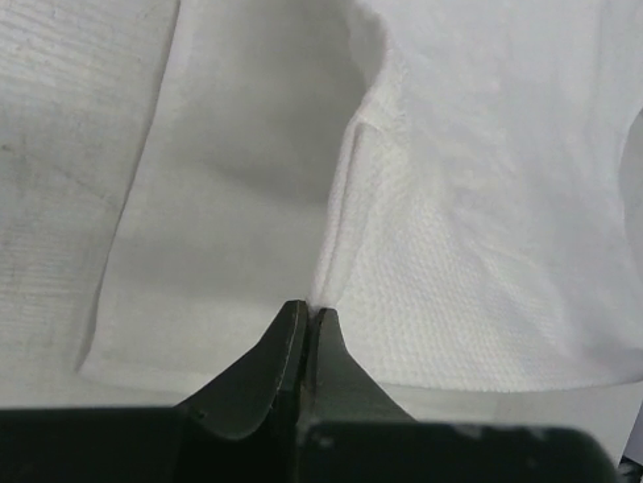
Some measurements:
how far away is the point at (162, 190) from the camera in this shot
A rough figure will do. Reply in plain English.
The z-distance from the camera to the point at (162, 190) is 0.27 m.
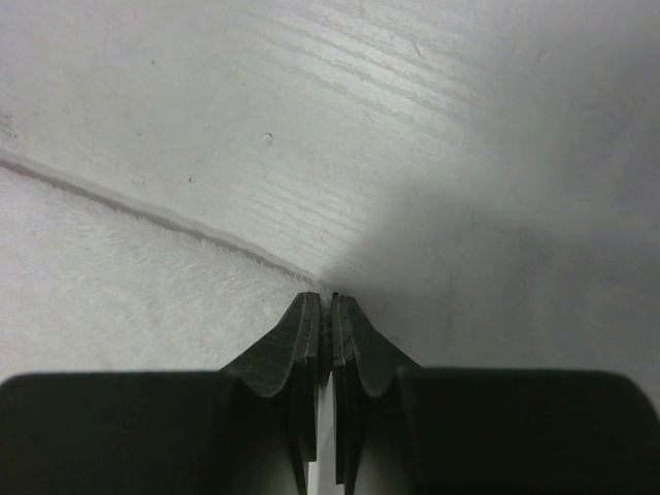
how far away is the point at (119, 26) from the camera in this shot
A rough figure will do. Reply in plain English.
The z-distance from the camera to the point at (119, 26) is 0.15 m.
